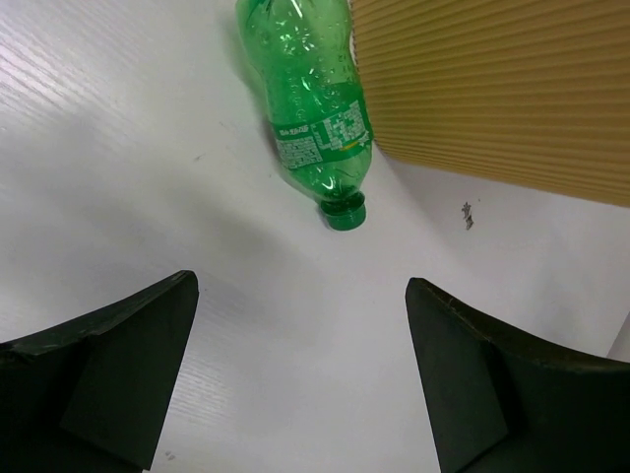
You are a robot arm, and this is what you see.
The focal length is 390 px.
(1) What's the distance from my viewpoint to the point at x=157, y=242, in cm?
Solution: around 23.6 centimeters
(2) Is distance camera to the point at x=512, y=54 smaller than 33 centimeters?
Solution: yes
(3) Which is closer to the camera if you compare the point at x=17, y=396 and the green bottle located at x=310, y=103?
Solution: the point at x=17, y=396
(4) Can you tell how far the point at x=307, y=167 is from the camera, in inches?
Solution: around 9.4 inches
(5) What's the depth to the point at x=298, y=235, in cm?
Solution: around 28.8 centimeters
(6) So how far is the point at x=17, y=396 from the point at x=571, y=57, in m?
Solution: around 0.205 meters
